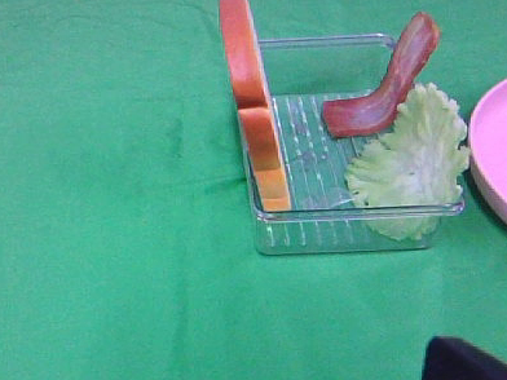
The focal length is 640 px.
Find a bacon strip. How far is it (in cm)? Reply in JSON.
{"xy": [383, 93], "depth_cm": 52.1}
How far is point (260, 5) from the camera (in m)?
0.65
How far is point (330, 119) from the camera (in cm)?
52.4
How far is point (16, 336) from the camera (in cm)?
40.5
